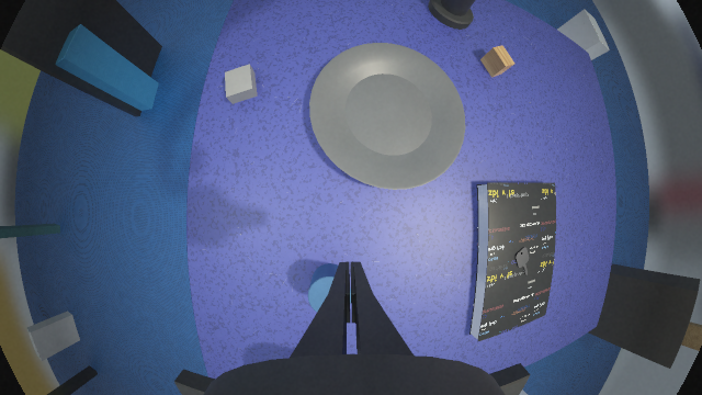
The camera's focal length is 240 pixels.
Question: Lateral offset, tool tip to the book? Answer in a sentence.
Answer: Laterally, the book lies away from the gripper tips by 0.214 meters to the right.

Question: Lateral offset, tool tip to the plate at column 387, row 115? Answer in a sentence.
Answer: Laterally, the plate lies away from the gripper tips by 0.053 meters to the right.

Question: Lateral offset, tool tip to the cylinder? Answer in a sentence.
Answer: Laterally, the cylinder lies away from the gripper tips by 0.030 meters to the left.

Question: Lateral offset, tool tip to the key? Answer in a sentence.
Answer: Laterally, the key lies away from the gripper tips by 0.270 meters to the right.

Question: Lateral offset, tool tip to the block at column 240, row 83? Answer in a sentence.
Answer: Laterally, the block at column 240, row 83 lies away from the gripper tips by 0.148 meters to the left.

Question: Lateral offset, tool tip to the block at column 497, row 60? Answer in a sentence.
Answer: Laterally, the block at column 497, row 60 lies away from the gripper tips by 0.248 meters to the right.

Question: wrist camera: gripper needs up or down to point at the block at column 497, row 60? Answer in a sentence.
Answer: In the camera picture, the vertical way to aim at the block at column 497, row 60 is up.

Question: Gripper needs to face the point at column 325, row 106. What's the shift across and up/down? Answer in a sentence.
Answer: Before approaching the point at column 325, row 106, the arm must first move 0.031 meters to the left and 0.145 meters up.

